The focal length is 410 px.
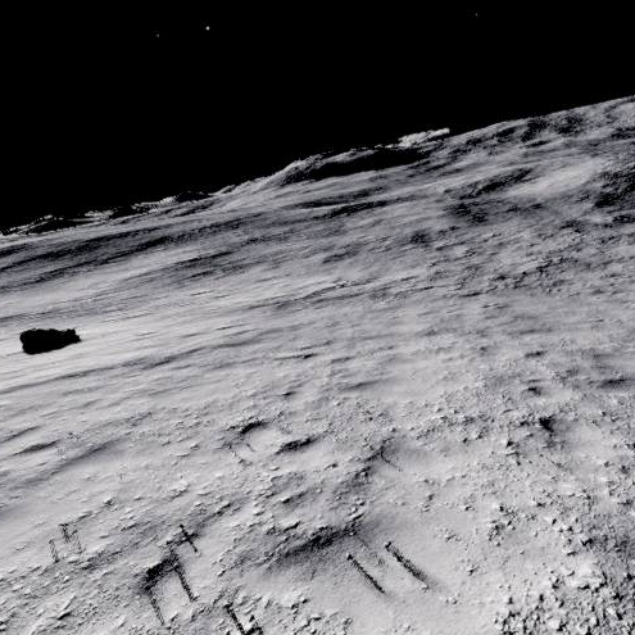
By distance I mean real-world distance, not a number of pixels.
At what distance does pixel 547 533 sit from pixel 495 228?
35.2 meters

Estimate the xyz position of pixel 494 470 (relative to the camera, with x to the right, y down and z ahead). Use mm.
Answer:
(1889, 1621, 4441)

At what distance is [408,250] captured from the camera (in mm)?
31661

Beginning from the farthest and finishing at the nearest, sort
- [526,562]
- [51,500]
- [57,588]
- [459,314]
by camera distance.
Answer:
[459,314] → [51,500] → [57,588] → [526,562]

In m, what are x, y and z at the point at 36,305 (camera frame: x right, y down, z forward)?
(-22.51, -0.97, 32.65)

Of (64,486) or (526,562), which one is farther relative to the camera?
(64,486)

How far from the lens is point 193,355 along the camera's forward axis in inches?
459

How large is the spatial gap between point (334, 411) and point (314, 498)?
2.32m

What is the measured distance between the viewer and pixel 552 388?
22.2ft

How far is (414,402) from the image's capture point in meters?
6.60

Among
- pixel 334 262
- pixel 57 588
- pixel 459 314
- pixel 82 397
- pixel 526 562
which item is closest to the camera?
pixel 526 562

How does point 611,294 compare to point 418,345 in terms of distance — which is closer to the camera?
point 418,345

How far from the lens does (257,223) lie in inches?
2522

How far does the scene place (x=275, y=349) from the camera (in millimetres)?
11373

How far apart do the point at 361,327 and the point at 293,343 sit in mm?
2424

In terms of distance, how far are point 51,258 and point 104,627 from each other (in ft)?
228

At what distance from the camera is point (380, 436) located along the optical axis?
18.1ft

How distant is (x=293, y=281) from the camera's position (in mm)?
26777

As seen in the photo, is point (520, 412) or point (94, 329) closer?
point (520, 412)

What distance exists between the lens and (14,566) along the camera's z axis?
12.3 feet

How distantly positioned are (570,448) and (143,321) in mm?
19073

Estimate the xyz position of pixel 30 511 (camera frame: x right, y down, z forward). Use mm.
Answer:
(-3207, 2155, 4603)

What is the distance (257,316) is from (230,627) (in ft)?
48.9
